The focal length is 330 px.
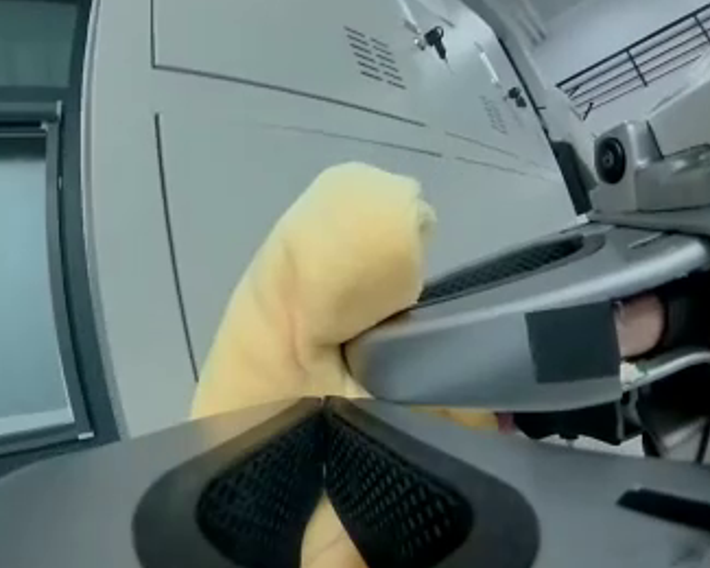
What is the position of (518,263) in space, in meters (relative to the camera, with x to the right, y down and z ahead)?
(0.067, -0.007, 0.129)

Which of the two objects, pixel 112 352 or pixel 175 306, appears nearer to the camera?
pixel 112 352

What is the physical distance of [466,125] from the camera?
38.3cm

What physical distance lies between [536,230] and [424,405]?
47.1cm

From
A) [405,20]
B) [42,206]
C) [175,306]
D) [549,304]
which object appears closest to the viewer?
[549,304]

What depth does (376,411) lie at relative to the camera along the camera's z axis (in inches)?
4.07

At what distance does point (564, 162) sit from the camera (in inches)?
52.06

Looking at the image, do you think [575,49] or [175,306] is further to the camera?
[575,49]

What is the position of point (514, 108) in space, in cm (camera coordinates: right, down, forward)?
(33.8, -35.2, 59.4)

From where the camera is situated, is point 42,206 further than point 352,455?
Yes

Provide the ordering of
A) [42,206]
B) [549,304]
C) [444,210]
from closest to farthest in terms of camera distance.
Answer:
1. [549,304]
2. [444,210]
3. [42,206]

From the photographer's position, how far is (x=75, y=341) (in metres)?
0.600

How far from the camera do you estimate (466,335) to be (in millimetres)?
84

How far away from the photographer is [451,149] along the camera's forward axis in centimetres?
33.2

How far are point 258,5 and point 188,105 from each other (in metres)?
0.126

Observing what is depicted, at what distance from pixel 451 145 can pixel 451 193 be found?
0.227 feet

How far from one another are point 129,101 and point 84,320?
719mm

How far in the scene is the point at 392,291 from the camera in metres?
0.097

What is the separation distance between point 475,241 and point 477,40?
22.05 inches

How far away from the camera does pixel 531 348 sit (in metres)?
0.077

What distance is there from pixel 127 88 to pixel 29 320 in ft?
2.624

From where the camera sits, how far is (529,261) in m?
0.127

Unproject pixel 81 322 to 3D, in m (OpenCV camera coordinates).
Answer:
(-0.606, 0.106, 0.605)
